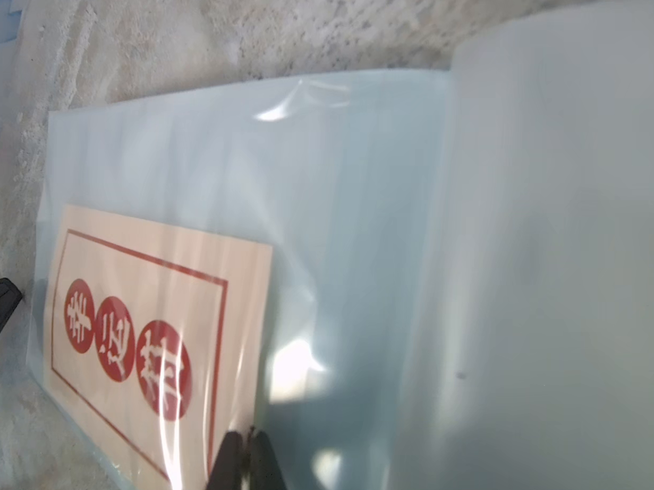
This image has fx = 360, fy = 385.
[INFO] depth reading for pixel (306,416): 10.0 centimeters
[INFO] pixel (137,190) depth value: 13.6 centimeters
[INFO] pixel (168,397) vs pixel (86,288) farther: pixel (86,288)
